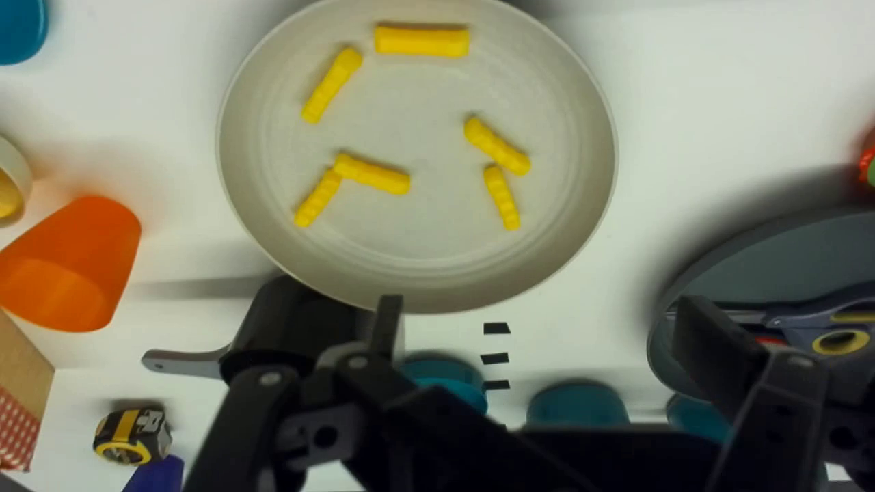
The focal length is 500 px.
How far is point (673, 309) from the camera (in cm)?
41.9
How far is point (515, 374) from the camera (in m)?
0.529
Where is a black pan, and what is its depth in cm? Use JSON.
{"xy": [286, 320], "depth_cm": 37.9}
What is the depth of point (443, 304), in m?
0.402
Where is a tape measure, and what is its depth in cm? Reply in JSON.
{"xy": [134, 434], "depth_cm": 54.2}
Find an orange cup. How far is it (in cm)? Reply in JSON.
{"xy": [74, 263], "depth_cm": 32.3}
